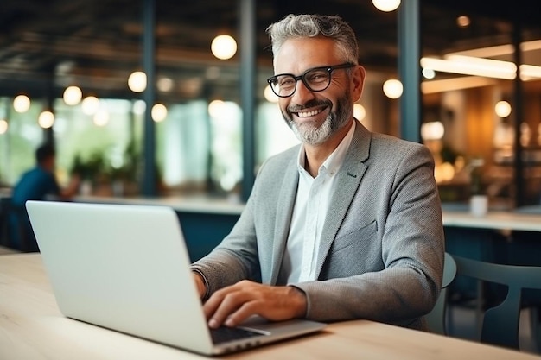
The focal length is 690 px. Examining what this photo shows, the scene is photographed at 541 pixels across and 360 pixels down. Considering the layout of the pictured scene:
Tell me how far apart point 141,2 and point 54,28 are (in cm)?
254

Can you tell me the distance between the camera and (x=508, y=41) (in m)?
5.45

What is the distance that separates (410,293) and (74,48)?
27.2ft

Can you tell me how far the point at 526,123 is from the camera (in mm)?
5363

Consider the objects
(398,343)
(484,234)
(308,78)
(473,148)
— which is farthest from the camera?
(473,148)

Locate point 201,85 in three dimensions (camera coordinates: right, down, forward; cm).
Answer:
(-105, -146, 1054)

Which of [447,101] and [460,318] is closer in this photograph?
[460,318]

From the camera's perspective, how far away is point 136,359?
3.77 feet

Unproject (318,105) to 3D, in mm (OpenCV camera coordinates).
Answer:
(131, -203, 1874)

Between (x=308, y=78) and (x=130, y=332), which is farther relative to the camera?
(x=308, y=78)

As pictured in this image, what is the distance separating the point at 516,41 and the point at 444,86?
4.65 feet

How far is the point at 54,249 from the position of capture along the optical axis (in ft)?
4.56

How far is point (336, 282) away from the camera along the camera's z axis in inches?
55.9

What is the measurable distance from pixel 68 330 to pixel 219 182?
7783 mm

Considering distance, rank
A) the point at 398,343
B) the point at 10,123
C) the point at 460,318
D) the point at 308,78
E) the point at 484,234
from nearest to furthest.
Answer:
the point at 398,343 → the point at 308,78 → the point at 484,234 → the point at 460,318 → the point at 10,123

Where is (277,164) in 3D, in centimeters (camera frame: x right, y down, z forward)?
(2, -5, 209)

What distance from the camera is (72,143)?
9.22 meters

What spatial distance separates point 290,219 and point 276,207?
0.22 ft

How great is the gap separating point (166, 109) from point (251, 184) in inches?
179

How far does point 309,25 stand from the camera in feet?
5.97

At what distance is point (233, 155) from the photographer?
890 centimetres

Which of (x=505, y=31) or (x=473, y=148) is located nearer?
(x=505, y=31)

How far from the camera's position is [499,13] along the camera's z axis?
573cm
